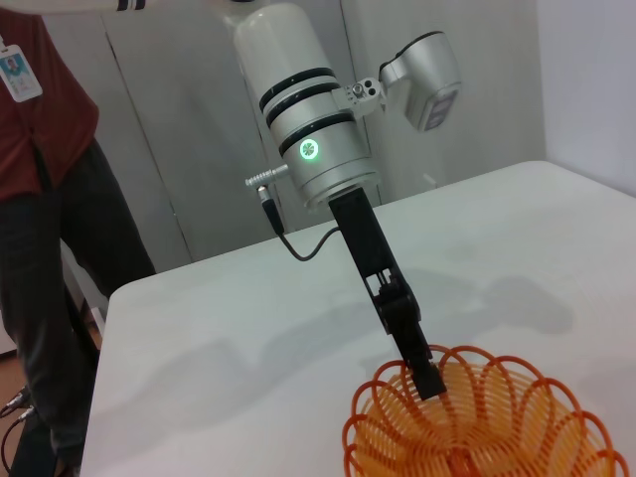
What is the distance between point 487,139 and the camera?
1125 mm

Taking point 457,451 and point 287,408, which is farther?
point 287,408

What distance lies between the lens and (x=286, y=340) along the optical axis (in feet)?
1.839

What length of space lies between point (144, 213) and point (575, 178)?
1.349 m

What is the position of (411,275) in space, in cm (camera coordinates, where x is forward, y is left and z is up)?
(61.4, -8.9, -3.6)

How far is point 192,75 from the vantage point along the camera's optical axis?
164.0 centimetres

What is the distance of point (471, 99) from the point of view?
113.8cm

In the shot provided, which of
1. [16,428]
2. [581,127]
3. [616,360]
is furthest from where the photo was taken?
[16,428]

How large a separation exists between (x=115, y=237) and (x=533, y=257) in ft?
3.122

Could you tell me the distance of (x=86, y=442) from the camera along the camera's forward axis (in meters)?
0.490

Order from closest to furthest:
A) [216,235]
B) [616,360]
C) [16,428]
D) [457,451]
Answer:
1. [457,451]
2. [616,360]
3. [16,428]
4. [216,235]

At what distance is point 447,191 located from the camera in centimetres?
78.6

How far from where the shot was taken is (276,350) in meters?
0.550

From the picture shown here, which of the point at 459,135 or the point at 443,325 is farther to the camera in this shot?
the point at 459,135

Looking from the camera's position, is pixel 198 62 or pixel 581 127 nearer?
pixel 581 127

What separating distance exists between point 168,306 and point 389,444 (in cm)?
37.1

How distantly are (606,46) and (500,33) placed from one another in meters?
0.385

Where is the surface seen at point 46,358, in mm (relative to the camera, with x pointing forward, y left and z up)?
(1213, 556, -235)

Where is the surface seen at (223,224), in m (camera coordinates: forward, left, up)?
(1.827, 0.308, 0.050)

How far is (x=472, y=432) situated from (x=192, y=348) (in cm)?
30.7

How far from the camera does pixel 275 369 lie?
0.524 m

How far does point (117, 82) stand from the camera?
5.348 feet

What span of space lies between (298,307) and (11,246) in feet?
2.362
